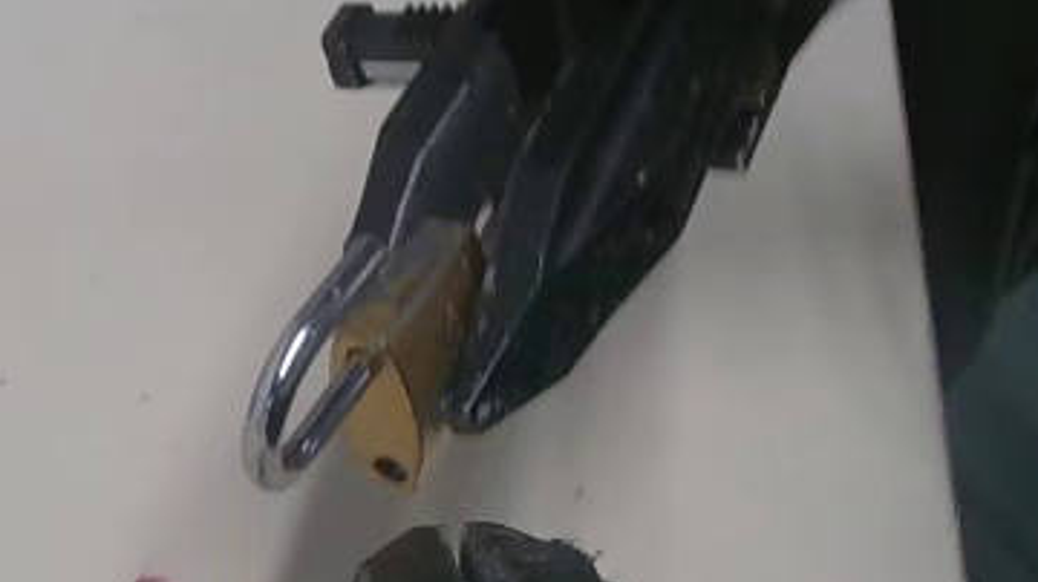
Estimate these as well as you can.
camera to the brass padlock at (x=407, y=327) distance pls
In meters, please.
roughly 0.124 m
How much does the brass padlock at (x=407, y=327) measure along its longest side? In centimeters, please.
roughly 3.1 cm
